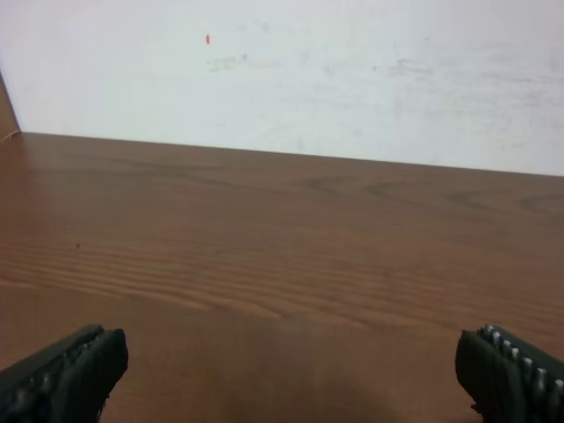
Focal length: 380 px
The spot at pixel x=304, y=301 appears at a camera distance of 0.342 m.
The depth offset of the spot at pixel x=476, y=64 relative to the spot at pixel x=489, y=291 is 0.162 m.
Relative to the camera, the spot at pixel x=358, y=275 sits at a depth of 0.373 m.
The spot at pixel x=427, y=131 has a depth from the camera of 0.573 m.
Between the spot at pixel x=210, y=148 and the spot at pixel x=521, y=20, the one lying at greater depth is the spot at pixel x=210, y=148.
